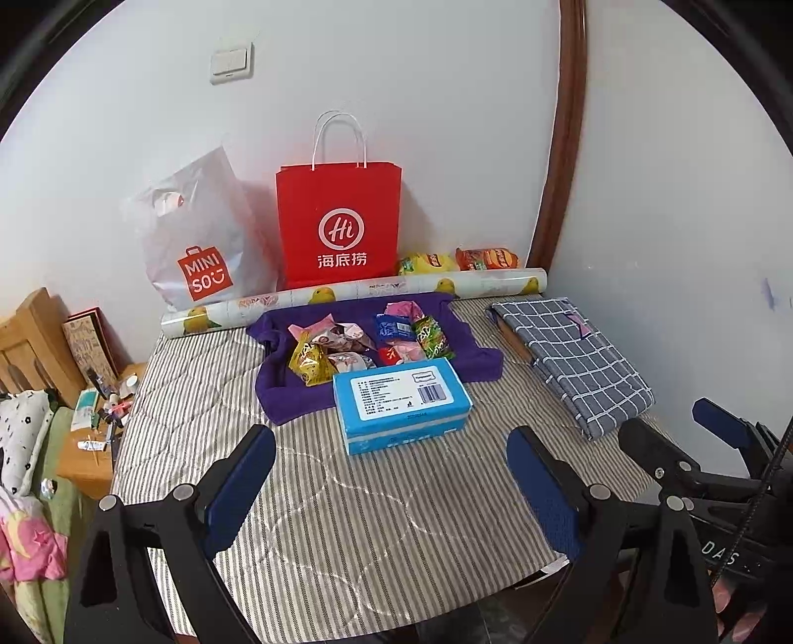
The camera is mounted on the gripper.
1. For a two-finger grasp, how wide is the blue box at pixel 411,401?
Options: 0.059m | 0.100m | 0.169m | 0.035m
0.100m
2. Determine the distance from the yellow chip bag at pixel 310,360 to the blue box at pixel 411,401.
Options: 0.153m | 0.098m
0.153m
3. How much distance separates the camera from the red paper bag at pixel 337,211?
Options: 0.193m | 0.314m | 0.508m | 0.825m
0.508m
